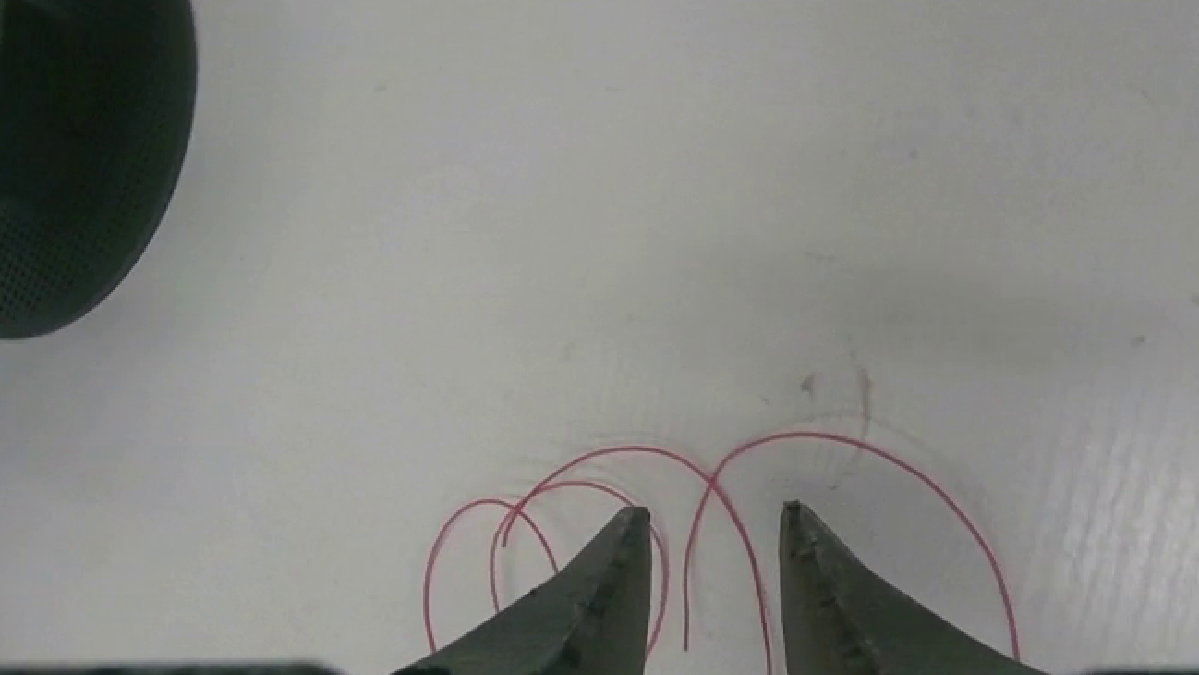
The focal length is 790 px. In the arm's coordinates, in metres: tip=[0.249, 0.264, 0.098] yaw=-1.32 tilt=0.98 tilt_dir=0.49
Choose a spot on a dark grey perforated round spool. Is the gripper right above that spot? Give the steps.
Dark grey perforated round spool: pixel (65, 45)
Where the gripper would land: (802, 489)
Error right in the picture ≈ -0.255 m
Error up in the picture ≈ 0.154 m
Picture right, in the arm's axes = (cos(yaw), sin(yaw)) = (cos(-1.32), sin(-1.32)) = (0.248, -0.969)
Picture up, in the arm's axes = (-sin(yaw), cos(yaw)) = (0.969, 0.248)
Move = error right × picture right + error up × picture up = -0.255 × (0.248, -0.969) + 0.154 × (0.969, 0.248) = (0.086, 0.285) m
New position = tip + move = (0.249, 0.264) + (0.086, 0.285) = (0.335, 0.549) m
Length of the move = √(0.086² + 0.285²) = 0.298 m
Lined up (within 0.02 m)? 0.298 ≥ 0.02, so no
